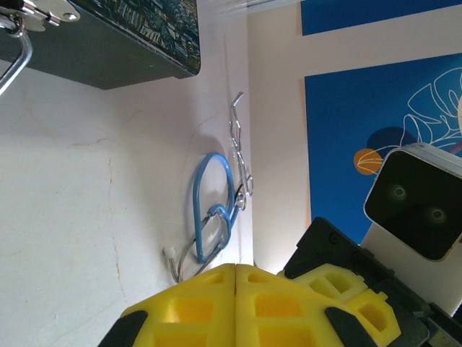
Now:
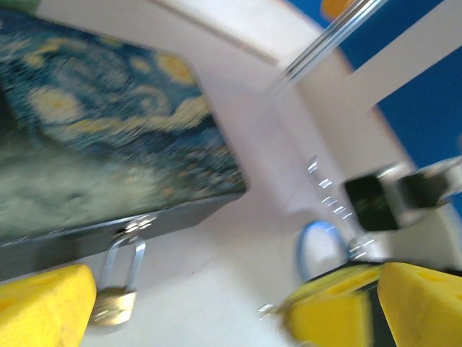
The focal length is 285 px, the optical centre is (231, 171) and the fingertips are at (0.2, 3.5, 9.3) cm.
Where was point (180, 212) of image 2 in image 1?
[110, 42]
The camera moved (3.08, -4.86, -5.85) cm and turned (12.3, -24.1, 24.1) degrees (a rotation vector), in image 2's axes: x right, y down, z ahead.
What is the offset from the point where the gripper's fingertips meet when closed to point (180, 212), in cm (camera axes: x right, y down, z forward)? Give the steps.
Match in image 1: (110, 42)
Lens distortion: small
With the camera's turn undone = (110, 42) rotated by (-12.3, 24.1, -24.1) degrees = (213, 146)
Shift in y = 146 - 212 = -66 px
Pixels from centre = 146 - 171 = -25 px
Depth = (focal length · move down - pixels from centre · move ahead) / shift = (285 · (-4.86) - (-25) · (-5.85)) / (-66) = (-1385.1 - 146.25) / (-66) = -1531.35 / (-66) = 23.2 cm
Right of the camera = (x - centre x) · depth / focal length = (180 - 231) · 23.2 / 285 = -4.2 cm
Down from the camera = (y - centre y) · depth / focal length = (212 - 171) · 23.2 / 285 = 3.3 cm
Offset = (right, down, depth) - fingertips = (-4.2, 3.3, 23.2) - (0.2, 3.5, 9.3) = (-4.4, -0.2, 13.9) cm
Is that point where the fingertips would close? no
